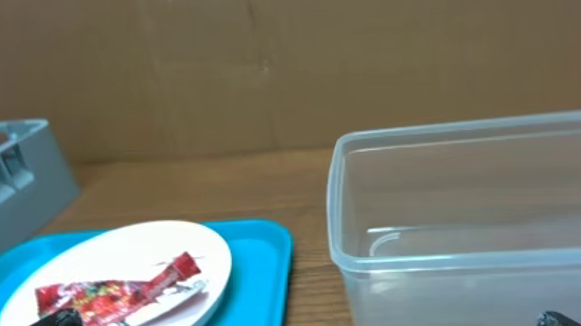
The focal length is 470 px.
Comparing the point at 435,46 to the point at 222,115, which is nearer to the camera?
the point at 435,46

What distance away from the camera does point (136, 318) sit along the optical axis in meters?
0.353

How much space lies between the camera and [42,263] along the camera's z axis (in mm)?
483

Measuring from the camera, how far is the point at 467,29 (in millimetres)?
544

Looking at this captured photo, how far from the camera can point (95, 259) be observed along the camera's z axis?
1.451 feet

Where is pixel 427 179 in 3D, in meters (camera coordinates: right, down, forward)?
(0.124, 0.015, 0.415)

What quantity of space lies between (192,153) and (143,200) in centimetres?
12.6

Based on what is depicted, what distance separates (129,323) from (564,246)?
0.356m

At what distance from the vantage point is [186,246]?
43.9cm

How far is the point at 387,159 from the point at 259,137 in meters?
0.280

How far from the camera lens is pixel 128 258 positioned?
1.446 feet

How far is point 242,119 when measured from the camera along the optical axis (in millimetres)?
648

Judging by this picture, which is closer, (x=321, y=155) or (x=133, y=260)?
(x=133, y=260)

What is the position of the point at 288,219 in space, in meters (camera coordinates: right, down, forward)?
(-0.002, 0.060, 0.492)

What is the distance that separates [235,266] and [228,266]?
0.101 feet

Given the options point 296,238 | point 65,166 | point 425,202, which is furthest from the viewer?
point 65,166

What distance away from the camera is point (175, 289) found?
0.356 m

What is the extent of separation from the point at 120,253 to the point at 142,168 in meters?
0.255

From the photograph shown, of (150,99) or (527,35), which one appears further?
(150,99)

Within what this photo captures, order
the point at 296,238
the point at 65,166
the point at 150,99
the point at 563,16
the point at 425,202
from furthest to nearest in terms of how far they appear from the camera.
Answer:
1. the point at 150,99
2. the point at 65,166
3. the point at 563,16
4. the point at 296,238
5. the point at 425,202

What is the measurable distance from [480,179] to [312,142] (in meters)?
0.278

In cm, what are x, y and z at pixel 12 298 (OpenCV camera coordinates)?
(-23.5, 11.4, 39.7)

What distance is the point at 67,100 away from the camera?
2.231 feet
